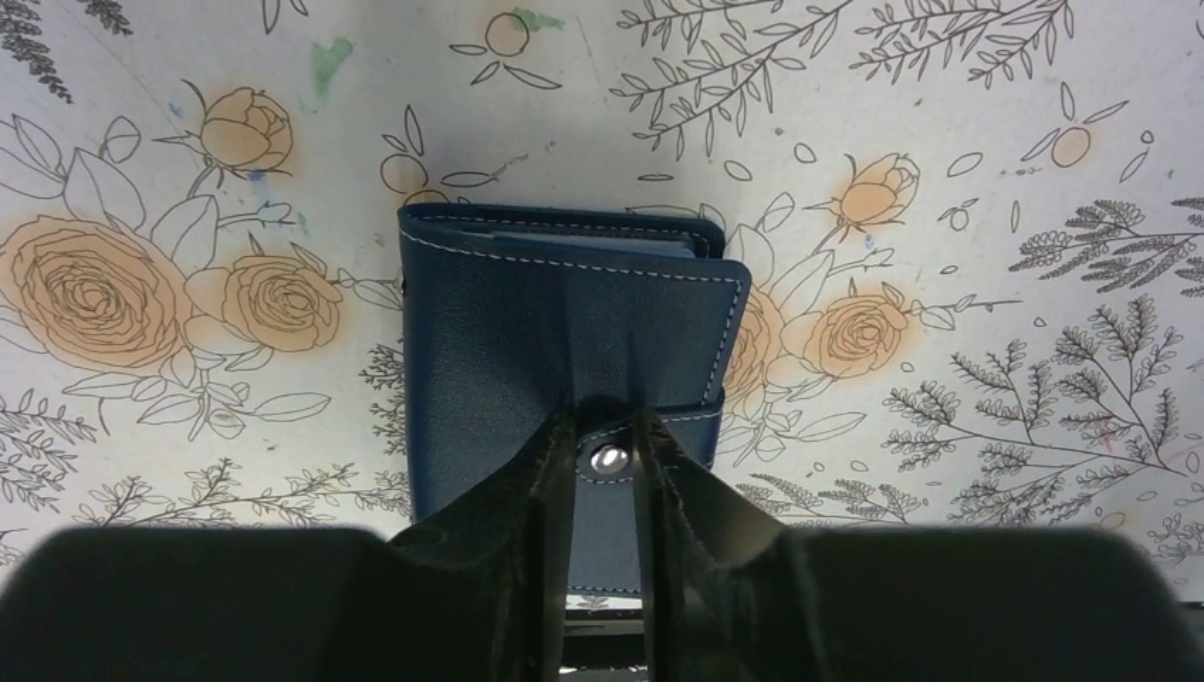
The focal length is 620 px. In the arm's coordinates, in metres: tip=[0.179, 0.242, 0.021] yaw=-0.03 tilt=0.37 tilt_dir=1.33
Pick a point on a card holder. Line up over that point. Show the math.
Card holder: pixel (574, 306)
Spot straight below the gripper: (604, 423)
Gap right in the image ~ -0.006 m
Gap up in the image ~ 0.034 m
Image right, in the arm's axes = (cos(yaw), sin(yaw)) = (cos(-0.03), sin(-0.03)) = (1.000, -0.030)
Image up, in the arm's axes = (-sin(yaw), cos(yaw)) = (0.030, 1.000)
Move = gap right * image right + gap up * image up = -0.006 * (1.000, -0.030) + 0.034 * (0.030, 1.000) = (-0.005, 0.034) m
Target = tip + move = (0.179, 0.242) + (-0.005, 0.034) = (0.174, 0.276) m
Distance to move = sqrt((-0.005)**2 + 0.034**2) = 0.034 m
Lined up before moving (within 0.02 m)? 0.034 >= 0.02, so no
